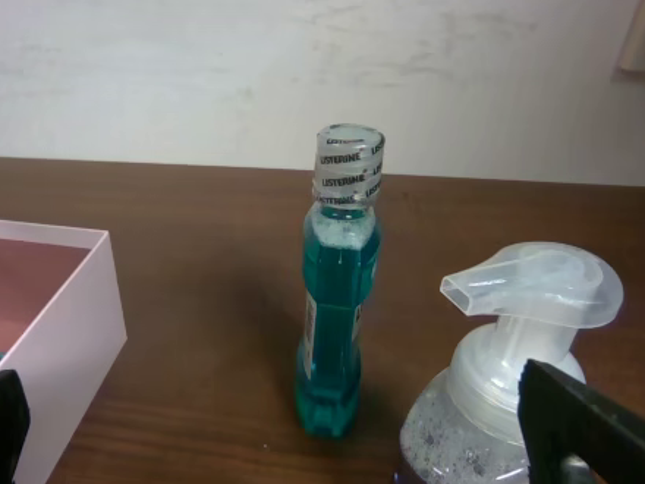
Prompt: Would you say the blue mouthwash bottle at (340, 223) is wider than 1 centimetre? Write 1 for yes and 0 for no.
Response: 1

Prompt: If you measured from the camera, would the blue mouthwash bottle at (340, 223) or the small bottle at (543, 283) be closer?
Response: The small bottle, by the look of it.

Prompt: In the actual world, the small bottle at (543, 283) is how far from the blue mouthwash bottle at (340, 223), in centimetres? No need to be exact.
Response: Estimated: 9 centimetres.

